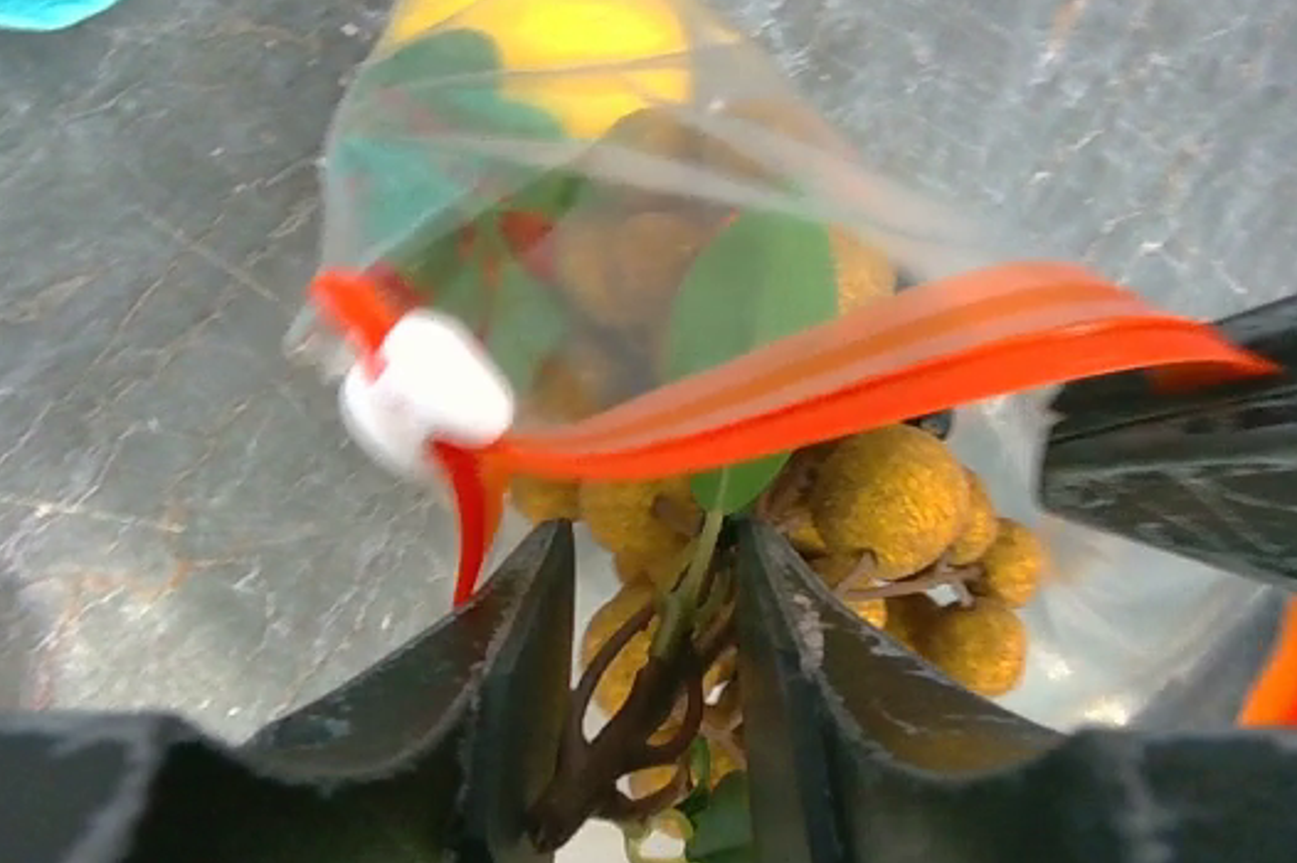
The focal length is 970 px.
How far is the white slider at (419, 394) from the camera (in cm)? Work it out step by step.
Physical size: about 1.5 cm
Edge pixels: (381, 354), (468, 445)
Size in the image = sqrt((468 - 381)^2 + (445 - 354)^2) = 126 px
Depth = focal length * physical size / size in the image = 970 * 1.5 / 126 = 11.5 cm
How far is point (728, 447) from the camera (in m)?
0.107
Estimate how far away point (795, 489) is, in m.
0.154
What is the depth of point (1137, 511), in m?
0.099
